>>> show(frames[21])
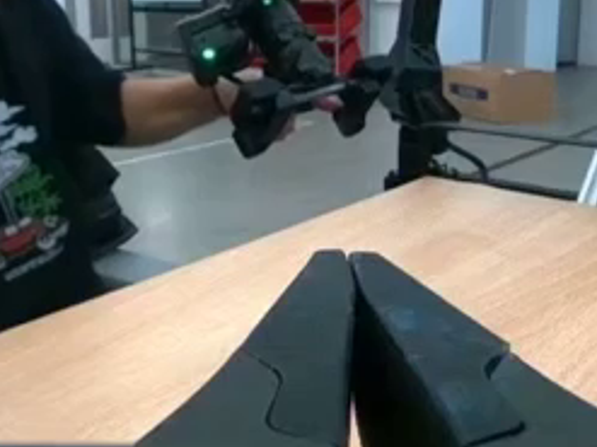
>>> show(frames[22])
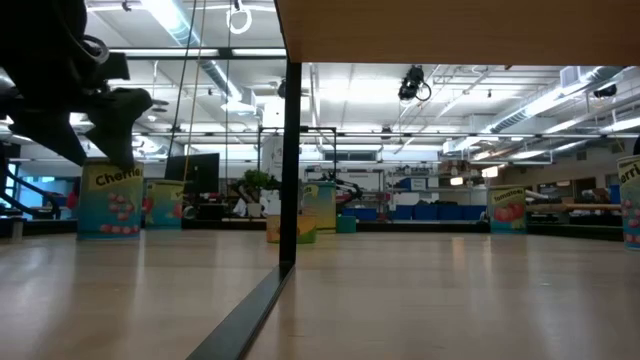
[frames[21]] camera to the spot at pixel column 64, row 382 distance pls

24.4 cm

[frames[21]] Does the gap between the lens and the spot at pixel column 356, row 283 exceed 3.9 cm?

yes

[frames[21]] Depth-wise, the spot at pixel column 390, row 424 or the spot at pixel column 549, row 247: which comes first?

the spot at pixel column 390, row 424

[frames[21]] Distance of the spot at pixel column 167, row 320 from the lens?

28.6 cm

